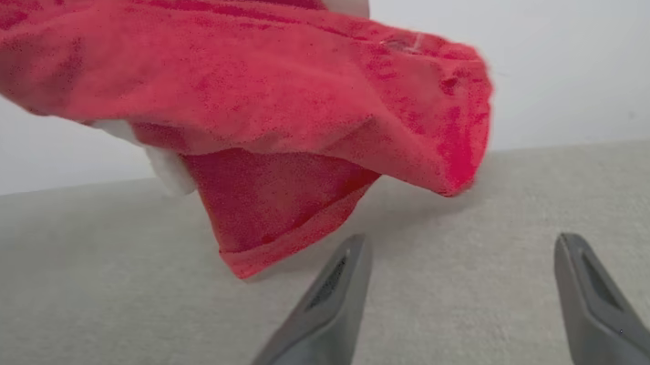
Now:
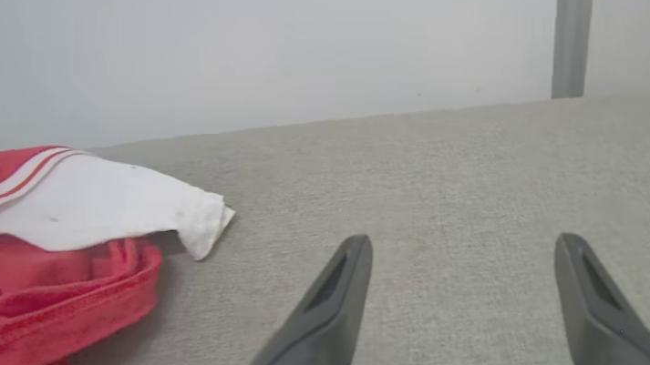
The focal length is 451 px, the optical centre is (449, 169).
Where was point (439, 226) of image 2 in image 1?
[649, 308]
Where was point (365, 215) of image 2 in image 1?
[551, 283]
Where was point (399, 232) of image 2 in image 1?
hidden
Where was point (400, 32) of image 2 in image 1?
[551, 55]
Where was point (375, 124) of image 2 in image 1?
[536, 162]
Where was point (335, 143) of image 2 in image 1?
[496, 184]
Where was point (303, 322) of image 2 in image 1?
on the gripper
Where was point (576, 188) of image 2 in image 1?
out of view
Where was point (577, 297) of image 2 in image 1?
on the gripper
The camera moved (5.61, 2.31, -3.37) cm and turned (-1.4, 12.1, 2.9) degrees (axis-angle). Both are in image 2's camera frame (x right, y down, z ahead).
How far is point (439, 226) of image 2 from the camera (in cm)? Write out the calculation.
Match in image 1: (649, 308)
Lens distortion: small
With the camera's turn undone = (649, 308) rotated by (1.4, -12.1, -2.9) degrees = (548, 280)
Parallax in x = 548 - 439 = 109 px
Pixels from centre = 548 - 449 = 99 px
Depth = (focal length * move right - pixels from centre * move ahead) / parallax = (451 * 5.61 - 99 * (-3.37)) / 109 = (2530.11 - (-333.63)) / 109 = 2863.74 / 109 = 26.3 cm
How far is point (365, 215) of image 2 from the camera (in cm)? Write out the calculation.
Match in image 1: (551, 283)
Lens distortion: small
With the camera's turn undone = (551, 283) rotated by (1.4, -12.1, -2.9) degrees = (459, 266)
Parallax in x = 459 - 365 = 94 px
Pixels from centre = 459 - 449 = 10 px
Depth = (focal length * move right - pixels from centre * move ahead) / parallax = (451 * 5.61 - 10 * (-3.37)) / 94 = (2530.11 - (-33.7)) / 94 = 2563.81 / 94 = 27.3 cm
